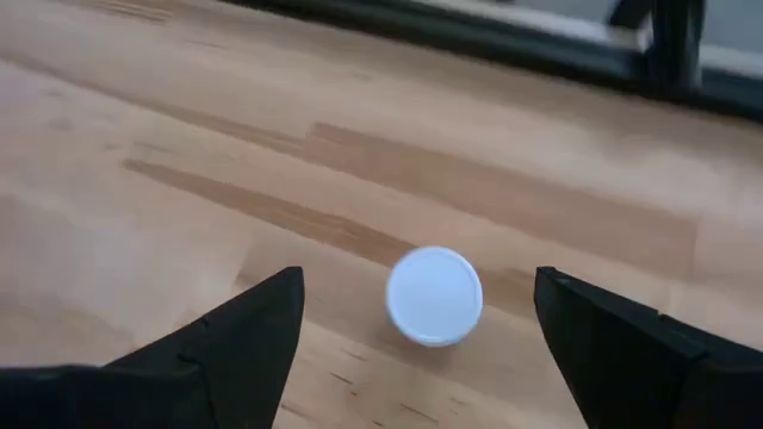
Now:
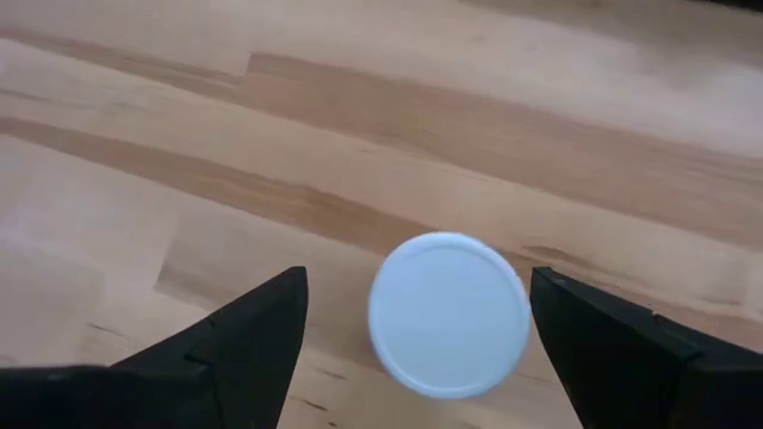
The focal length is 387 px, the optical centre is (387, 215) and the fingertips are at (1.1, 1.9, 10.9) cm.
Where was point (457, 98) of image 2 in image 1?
[458, 161]
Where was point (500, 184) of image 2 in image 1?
[486, 223]
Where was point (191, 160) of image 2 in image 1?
[266, 197]
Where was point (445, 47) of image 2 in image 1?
[451, 125]
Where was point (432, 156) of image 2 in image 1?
[439, 201]
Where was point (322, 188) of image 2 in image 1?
[357, 221]
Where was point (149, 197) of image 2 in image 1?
[234, 221]
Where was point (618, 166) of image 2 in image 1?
[573, 215]
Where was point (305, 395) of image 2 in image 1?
[336, 371]
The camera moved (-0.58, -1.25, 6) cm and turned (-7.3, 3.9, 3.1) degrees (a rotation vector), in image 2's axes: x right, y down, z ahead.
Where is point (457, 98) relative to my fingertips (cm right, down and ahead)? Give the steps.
Match in image 1: (458, 161)
Lens distortion: small
Without the rotation = (458, 161) rotated by (7.3, -3.9, -3.1) degrees = (428, 107)
Disparity in x = 428 - 457 = -29 px
Pixels from centre = 428 - 387 = 41 px
Depth = (focal length * move right - pixels from centre * move ahead) / disparity = (387 * (-0.58) - 41 * 6) / (-29) = (-224.46 - 246) / (-29) = -470.46 / (-29) = 16.2 cm
Right of the camera = (x - centre x) * depth / focal length = (457 - 387) * 16.2 / 387 = 2.9 cm
Down from the camera = (y - centre y) * depth / focal length = (98 - 215) * 16.2 / 387 = -4.9 cm
Offset = (right, down, depth) - fingertips = (2.9, -4.9, 16.2) - (1.1, 1.9, 10.9) = (1.8, -6.8, 5.3) cm
Between the fingers? no
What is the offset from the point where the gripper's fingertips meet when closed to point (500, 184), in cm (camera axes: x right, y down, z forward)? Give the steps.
Match in image 1: (486, 223)
Lens distortion: small
Without the rotation = (486, 223) rotated by (7.3, -3.9, -3.1) degrees = (458, 169)
Disparity in x = 458 - 500 = -42 px
Pixels from centre = 458 - 387 = 71 px
Depth = (focal length * move right - pixels from centre * move ahead) / disparity = (387 * (-0.58) - 71 * 6) / (-42) = (-224.46 - 426) / (-42) = -650.46 / (-42) = 15.5 cm
Right of the camera = (x - centre x) * depth / focal length = (500 - 387) * 15.5 / 387 = 4.5 cm
Down from the camera = (y - centre y) * depth / focal length = (184 - 215) * 15.5 / 387 = -1.2 cm
Offset = (right, down, depth) - fingertips = (4.5, -1.2, 15.5) - (1.1, 1.9, 10.9) = (3.4, -3.1, 4.6) cm
Between the fingers? no
